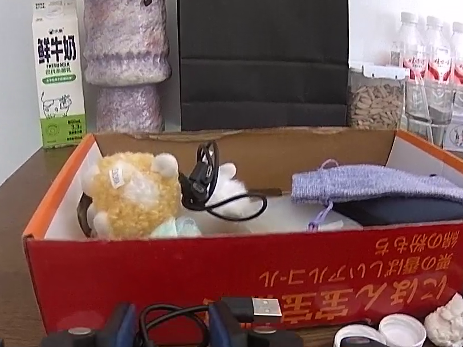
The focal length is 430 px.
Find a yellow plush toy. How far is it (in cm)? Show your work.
Position in the image: (134, 190)
Edge pixels: (90, 196), (180, 193)
Span in the image = √((180 - 90)² + (196 - 193)²) = 90 px
Physical span ≈ 5.4 cm
Depth = focal length · physical span / span in the image = 430 · 5.4 / 90 = 25.8 cm
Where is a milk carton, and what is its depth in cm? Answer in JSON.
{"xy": [57, 56], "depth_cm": 60.9}
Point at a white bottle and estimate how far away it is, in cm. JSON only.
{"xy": [409, 50], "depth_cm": 63.4}
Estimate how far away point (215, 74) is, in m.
0.602
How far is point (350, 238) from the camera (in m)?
0.205
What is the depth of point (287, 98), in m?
0.611
